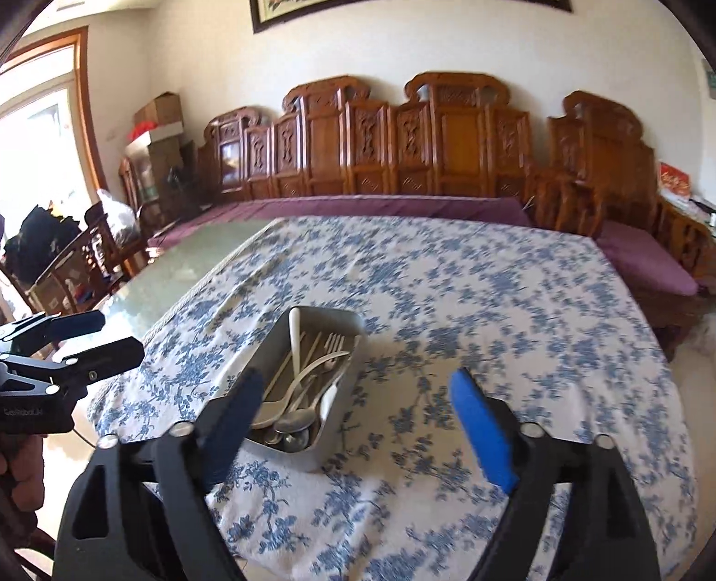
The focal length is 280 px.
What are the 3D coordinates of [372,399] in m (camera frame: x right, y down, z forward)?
(0.017, 0.131, 0.324)

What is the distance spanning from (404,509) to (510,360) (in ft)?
0.784

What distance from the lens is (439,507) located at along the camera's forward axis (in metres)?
0.204

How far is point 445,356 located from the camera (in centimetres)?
36.4

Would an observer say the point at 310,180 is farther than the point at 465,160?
Yes

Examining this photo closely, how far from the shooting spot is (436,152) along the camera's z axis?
48.35 inches

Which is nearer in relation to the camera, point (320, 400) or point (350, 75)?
point (320, 400)

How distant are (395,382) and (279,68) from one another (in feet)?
5.913

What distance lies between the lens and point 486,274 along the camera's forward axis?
512mm

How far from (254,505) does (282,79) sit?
187.6cm

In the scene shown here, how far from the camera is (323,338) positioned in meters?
0.415

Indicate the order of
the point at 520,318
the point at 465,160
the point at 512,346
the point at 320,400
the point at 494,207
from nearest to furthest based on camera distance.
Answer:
the point at 320,400, the point at 512,346, the point at 520,318, the point at 494,207, the point at 465,160

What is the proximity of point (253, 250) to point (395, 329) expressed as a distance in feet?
1.587

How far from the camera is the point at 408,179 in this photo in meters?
1.329

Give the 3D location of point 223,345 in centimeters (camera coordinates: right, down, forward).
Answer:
(-22.5, 9.0, 42.9)

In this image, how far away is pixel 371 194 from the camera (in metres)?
1.408

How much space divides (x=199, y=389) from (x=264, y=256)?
1.339ft

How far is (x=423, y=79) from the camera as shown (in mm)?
1084

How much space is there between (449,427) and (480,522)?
119 millimetres

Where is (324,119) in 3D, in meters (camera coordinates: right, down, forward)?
(-0.182, -0.940, 1.345)

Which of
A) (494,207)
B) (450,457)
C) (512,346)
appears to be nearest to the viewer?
(450,457)

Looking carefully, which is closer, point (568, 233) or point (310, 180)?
point (568, 233)

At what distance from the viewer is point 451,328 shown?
408 millimetres
